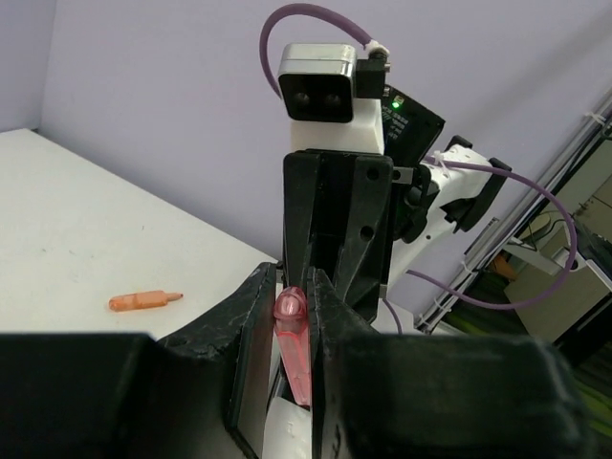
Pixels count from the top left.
[INFO] the surface at (466, 254) camera distance: 80 centimetres
[INFO] the surface at (181, 284) distance from lens: 64 centimetres
[INFO] camera depth of the surface at (150, 90): 77 centimetres
[INFO] distance camera to the surface at (557, 322): 318 centimetres
[INFO] the surface at (176, 40) camera depth: 72 centimetres
[INFO] range to the surface at (231, 203): 84 centimetres
[INFO] the surface at (104, 21) observed depth: 73 centimetres
[INFO] d(the surface at (150, 90), the surface at (181, 284)): 42 centimetres
